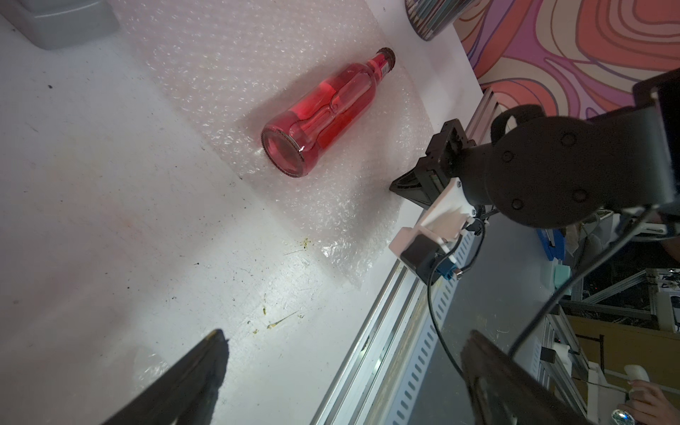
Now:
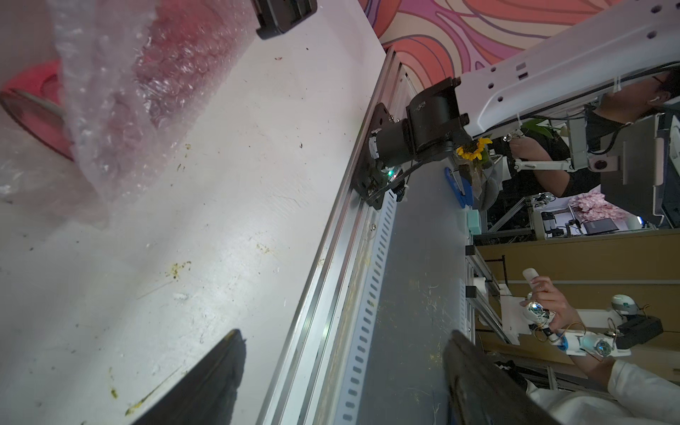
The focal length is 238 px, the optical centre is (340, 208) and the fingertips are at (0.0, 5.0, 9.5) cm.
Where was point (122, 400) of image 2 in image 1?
[266, 317]
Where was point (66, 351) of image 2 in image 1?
[248, 273]
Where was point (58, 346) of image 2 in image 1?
[246, 269]
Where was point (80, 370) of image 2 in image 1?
[252, 288]
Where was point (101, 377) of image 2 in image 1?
[260, 297]
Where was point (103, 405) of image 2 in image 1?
[258, 315]
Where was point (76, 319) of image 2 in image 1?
[255, 256]
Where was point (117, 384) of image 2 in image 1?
[266, 305]
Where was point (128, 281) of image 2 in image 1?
[281, 241]
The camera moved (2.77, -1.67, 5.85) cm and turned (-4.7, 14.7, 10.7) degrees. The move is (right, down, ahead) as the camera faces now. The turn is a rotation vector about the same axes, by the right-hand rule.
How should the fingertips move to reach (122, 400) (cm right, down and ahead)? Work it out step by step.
In image 1: (266, 317)
Lens distortion: small
Without the rotation = (266, 317) rotated by (4.7, -14.7, -10.7) degrees = (219, 323)
Disparity in x = 219 - 122 = 97 px
Pixels from centre = 219 - 340 = -121 px
Depth = (focal length × move right - pixels from centre × move ahead) / disparity = (238 × 2.77 - (-121) × 5.85) / 97 = (659.26 - (-707.85)) / 97 = 1367.11 / 97 = 14.1 cm
Right of the camera ≈ -13.0 cm
Down from the camera ≈ 10.7 cm
Offset = (right, down, depth) - fingertips = (-13.0, 10.7, 14.1) - (0.0, 5.0, 9.5) = (-13.0, 5.7, 4.6) cm
If I closed now, would that point be between the fingertips? no
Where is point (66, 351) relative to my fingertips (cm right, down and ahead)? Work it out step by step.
In image 1: (248, 273)
Lens distortion: small
Without the rotation = (248, 273) rotated by (4.7, -14.7, -10.7) degrees = (186, 284)
Disparity in x = 186 - 66 = 120 px
Pixels from centre = 186 - 340 = -154 px
Depth = (focal length × move right - pixels from centre × move ahead) / disparity = (238 × 2.77 - (-154) × 5.85) / 120 = (659.26 - (-900.9)) / 120 = 1560.16 / 120 = 13.0 cm
Right of the camera ≈ -15.1 cm
Down from the camera ≈ 7.3 cm
Offset = (right, down, depth) - fingertips = (-15.1, 7.3, 13.0) - (0.0, 5.0, 9.5) = (-15.1, 2.3, 3.5) cm
If I closed now, would that point be between the fingertips? no
